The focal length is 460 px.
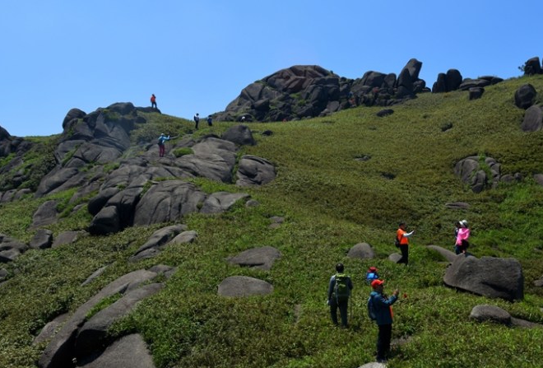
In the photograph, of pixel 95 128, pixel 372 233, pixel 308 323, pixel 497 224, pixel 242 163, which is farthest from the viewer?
pixel 95 128

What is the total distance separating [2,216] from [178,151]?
16.6 metres

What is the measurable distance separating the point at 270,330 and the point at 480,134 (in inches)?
2047

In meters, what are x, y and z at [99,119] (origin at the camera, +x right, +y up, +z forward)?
(-22.33, 8.43, 62.68)

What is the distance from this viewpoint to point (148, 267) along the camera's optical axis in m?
24.9

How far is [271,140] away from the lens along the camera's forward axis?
61.1m

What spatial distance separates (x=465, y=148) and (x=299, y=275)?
39696 mm

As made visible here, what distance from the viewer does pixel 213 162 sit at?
4756 cm

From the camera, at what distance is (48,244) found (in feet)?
110

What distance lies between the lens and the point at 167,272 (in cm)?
2387

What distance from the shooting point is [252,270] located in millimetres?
22886

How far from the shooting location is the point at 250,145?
55058 mm

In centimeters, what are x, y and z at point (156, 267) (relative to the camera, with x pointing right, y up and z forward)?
(-584, -426, 2465)

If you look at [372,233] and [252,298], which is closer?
[252,298]

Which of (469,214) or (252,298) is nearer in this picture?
(252,298)

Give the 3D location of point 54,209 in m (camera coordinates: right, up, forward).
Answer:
(-18.62, -2.17, 42.12)

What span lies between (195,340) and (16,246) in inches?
875

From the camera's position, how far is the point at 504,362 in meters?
12.3

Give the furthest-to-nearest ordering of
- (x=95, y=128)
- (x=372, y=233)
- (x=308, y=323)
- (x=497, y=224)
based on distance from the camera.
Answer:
(x=95, y=128) > (x=497, y=224) > (x=372, y=233) > (x=308, y=323)

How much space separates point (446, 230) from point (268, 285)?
19368mm

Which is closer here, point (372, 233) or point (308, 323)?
point (308, 323)

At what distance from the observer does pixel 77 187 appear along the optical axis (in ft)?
158

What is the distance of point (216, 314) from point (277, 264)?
669 centimetres
